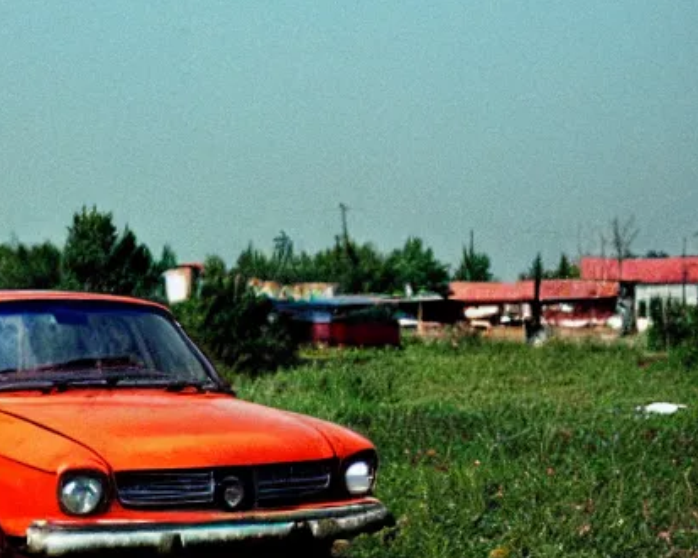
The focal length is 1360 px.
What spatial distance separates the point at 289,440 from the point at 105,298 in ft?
6.68

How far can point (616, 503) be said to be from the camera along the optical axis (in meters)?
9.93

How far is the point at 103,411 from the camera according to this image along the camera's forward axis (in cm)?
689

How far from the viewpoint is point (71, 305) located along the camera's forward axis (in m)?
8.01

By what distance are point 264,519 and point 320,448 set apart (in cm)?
54

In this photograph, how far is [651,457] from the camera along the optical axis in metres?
11.7

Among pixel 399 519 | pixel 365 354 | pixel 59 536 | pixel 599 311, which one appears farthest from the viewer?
pixel 599 311

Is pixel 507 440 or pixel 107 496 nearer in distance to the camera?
pixel 107 496

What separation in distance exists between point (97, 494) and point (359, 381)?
56.2 feet

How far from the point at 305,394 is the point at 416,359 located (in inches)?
472

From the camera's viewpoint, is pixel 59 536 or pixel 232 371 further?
pixel 232 371

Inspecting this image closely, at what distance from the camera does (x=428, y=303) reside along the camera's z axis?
241 ft

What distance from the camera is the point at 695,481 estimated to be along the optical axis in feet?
35.9

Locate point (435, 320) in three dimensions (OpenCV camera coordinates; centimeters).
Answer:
(460, 221, 7228)

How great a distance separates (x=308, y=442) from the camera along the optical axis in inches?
269

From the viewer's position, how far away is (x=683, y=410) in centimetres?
1562

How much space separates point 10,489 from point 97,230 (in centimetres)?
2740

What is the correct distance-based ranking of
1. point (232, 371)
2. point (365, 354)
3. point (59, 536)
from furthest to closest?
point (365, 354) → point (232, 371) → point (59, 536)

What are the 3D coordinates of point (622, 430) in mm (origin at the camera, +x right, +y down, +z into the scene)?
(2688, 1486, 13258)

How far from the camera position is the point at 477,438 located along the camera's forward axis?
13228mm

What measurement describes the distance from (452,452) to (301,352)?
2948cm

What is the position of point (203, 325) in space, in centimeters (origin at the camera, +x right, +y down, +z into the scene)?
(-313, 100, 2938)

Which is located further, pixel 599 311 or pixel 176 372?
pixel 599 311
